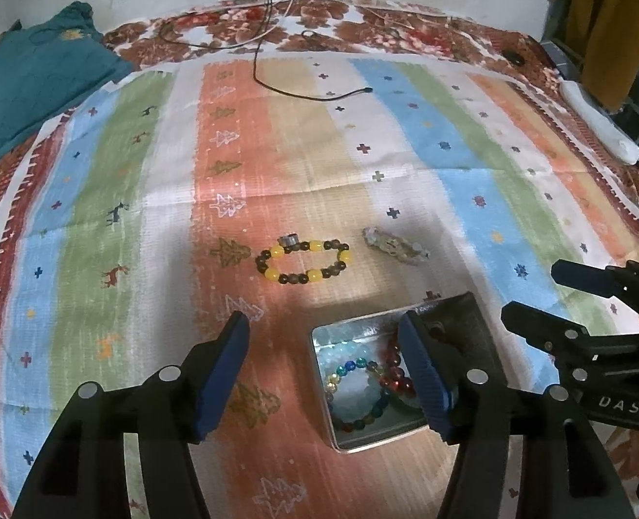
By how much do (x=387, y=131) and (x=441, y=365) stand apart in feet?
1.378

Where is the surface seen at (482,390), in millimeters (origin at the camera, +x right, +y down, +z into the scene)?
(45, 37, 69)

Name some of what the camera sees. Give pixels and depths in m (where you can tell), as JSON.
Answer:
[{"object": "striped cloth", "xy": [122, 194], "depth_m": 0.317}, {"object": "yellow-and-dark bead bracelet", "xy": [302, 261]}]

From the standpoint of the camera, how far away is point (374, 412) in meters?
0.232

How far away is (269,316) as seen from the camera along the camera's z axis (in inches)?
10.45

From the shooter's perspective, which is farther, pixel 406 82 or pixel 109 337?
pixel 406 82

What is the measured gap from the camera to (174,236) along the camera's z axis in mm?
297

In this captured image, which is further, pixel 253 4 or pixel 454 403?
pixel 253 4

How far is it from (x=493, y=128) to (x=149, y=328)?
25.78 inches

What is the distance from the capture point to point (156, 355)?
23.2cm

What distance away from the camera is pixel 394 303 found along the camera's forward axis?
289 millimetres

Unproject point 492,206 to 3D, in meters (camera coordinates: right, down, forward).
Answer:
(0.246, -0.072, 0.370)

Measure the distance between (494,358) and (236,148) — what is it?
15.17 inches

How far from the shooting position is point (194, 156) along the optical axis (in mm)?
362

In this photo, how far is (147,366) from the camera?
0.738 feet

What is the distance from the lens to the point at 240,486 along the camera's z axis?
0.595 feet

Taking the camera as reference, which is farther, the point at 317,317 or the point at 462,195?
the point at 462,195

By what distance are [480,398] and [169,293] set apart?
274mm
